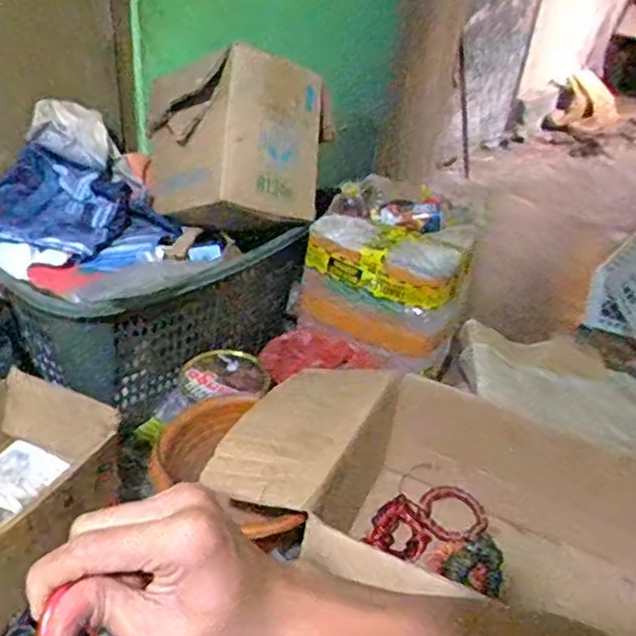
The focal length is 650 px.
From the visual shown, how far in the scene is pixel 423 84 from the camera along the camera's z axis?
210.7 centimetres

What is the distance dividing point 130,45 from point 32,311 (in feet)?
2.047

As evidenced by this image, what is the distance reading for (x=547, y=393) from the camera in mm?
1253

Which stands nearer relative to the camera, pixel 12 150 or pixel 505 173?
pixel 12 150

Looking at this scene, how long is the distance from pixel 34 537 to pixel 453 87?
6.326ft

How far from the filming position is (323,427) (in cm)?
92.0

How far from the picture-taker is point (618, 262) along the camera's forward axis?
1.428 meters

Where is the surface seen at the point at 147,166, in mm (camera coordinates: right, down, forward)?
(-310, -274, 1182)

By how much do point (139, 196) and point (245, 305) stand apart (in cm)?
26.9

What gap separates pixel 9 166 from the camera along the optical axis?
3.745ft

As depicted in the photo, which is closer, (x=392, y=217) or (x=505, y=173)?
(x=392, y=217)

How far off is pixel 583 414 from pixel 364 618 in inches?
40.11

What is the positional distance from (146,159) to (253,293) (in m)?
0.315

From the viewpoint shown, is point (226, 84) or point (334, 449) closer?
point (334, 449)

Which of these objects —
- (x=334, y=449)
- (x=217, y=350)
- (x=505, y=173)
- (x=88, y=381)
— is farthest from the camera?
(x=505, y=173)

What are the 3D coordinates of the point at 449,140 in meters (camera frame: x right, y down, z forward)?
(0.470, -0.634, 2.335)

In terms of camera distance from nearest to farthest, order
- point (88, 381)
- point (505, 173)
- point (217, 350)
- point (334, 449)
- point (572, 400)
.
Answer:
point (334, 449) < point (88, 381) < point (217, 350) < point (572, 400) < point (505, 173)

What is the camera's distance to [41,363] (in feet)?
3.257

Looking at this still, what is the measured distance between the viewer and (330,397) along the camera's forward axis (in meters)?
0.973

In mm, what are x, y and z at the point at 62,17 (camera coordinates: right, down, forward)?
(-436, -513, 1113)

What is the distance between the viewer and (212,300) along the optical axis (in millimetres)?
1183

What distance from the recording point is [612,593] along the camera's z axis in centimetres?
92.2

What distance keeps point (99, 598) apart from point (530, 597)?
0.798 meters
